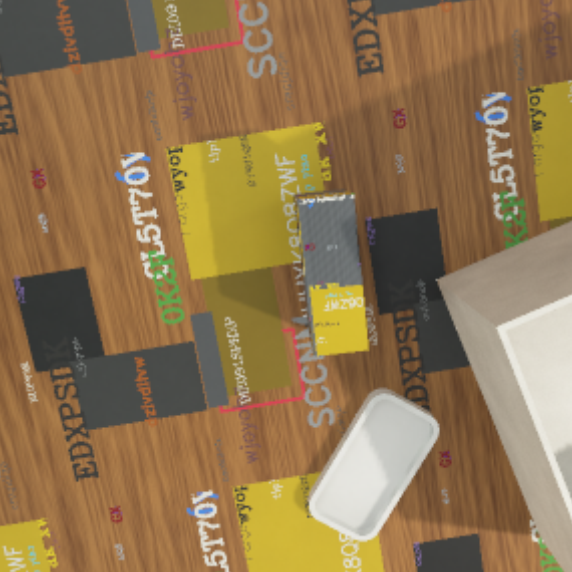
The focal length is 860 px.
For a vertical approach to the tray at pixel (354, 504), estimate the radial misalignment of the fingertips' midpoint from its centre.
10.6 centimetres.

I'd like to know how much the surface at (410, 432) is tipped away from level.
0°.

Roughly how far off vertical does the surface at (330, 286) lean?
90°.

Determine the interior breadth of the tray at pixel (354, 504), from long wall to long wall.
3.8 centimetres.

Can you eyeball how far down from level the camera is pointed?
81°.

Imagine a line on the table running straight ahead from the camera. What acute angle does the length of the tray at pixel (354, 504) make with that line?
33°.

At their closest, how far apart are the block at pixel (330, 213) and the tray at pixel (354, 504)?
3.9 centimetres.

